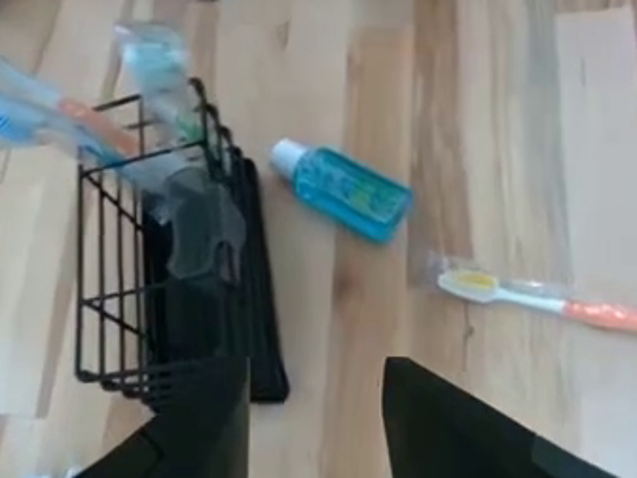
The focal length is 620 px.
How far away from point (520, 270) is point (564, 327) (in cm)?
3.8

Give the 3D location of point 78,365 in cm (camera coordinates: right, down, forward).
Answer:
(-11.0, 5.8, 26.9)

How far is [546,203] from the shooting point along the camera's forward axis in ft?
1.192

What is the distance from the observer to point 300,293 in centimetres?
37.1

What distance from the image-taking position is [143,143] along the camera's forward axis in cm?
31.3

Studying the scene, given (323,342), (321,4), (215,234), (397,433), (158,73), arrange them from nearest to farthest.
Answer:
1. (397,433)
2. (158,73)
3. (215,234)
4. (323,342)
5. (321,4)

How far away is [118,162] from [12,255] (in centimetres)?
17.1

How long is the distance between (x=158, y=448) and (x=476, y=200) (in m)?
0.328

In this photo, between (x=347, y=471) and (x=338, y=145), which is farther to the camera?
(x=338, y=145)

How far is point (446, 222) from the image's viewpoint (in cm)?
37.1

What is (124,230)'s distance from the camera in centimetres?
41.7

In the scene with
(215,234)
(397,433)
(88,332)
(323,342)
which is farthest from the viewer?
(88,332)

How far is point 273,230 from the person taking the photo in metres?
0.390

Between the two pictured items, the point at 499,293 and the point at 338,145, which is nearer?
the point at 499,293

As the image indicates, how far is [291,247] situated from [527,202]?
0.461 ft

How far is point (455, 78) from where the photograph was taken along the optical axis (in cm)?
40.8

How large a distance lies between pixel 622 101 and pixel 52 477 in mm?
407

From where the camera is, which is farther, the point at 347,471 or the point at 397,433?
the point at 347,471

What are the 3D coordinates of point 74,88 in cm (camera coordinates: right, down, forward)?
(-19.3, -11.9, 47.5)

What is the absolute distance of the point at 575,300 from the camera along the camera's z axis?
335mm

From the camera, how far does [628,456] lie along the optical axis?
0.304 meters

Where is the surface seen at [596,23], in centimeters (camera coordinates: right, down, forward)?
(17.0, -13.2, 40.4)

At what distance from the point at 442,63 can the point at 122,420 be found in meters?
0.305
